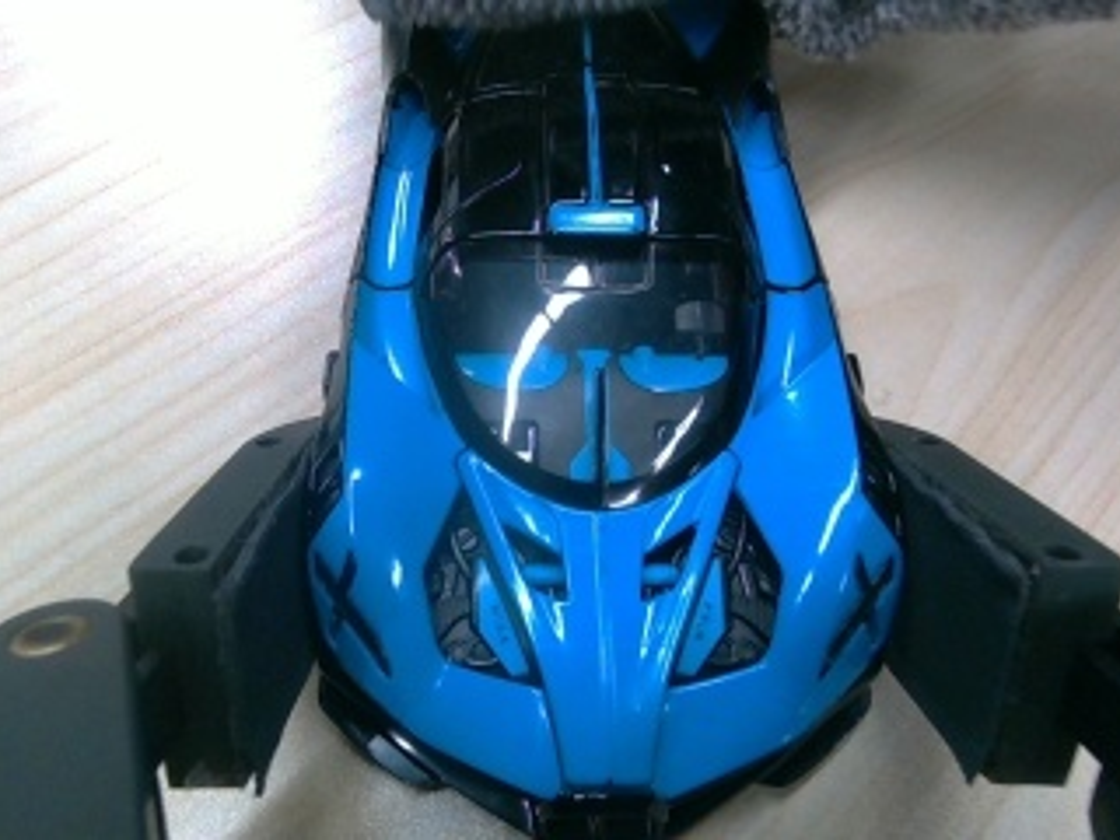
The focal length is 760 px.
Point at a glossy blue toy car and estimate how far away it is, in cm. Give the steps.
Pixel: (603, 551)
Edge pixels: (312, 452), (859, 406)
Apparent size = √((859 − 312)² + (452 − 406)²) = 549 px
Physical size ≈ 5.8 cm
Distance from the camera = focal length × physical size / apparent size = 760 × 5.8 / 549 = 8.0 cm
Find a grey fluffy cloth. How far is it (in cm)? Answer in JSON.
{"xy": [820, 33], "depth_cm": 10.7}
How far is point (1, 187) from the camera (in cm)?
14.3
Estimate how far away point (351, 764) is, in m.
0.093
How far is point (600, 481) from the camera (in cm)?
7.7
